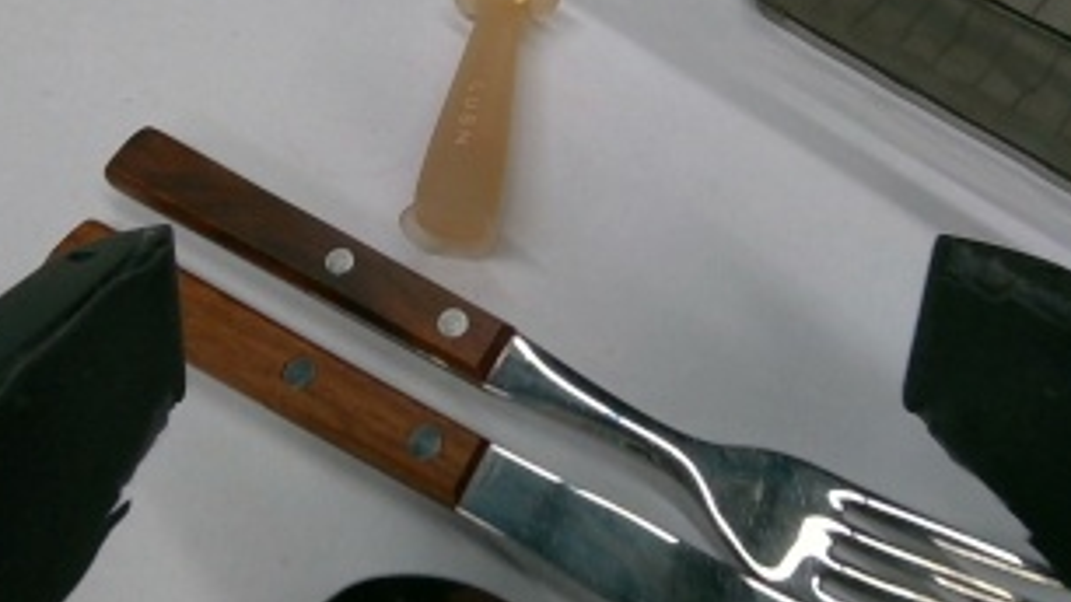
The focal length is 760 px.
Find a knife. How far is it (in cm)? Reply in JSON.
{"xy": [649, 572], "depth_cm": 12.4}
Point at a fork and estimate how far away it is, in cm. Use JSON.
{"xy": [834, 544], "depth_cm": 12.8}
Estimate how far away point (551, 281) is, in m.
0.160
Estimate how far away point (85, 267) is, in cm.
7.3
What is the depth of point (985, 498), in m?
0.134
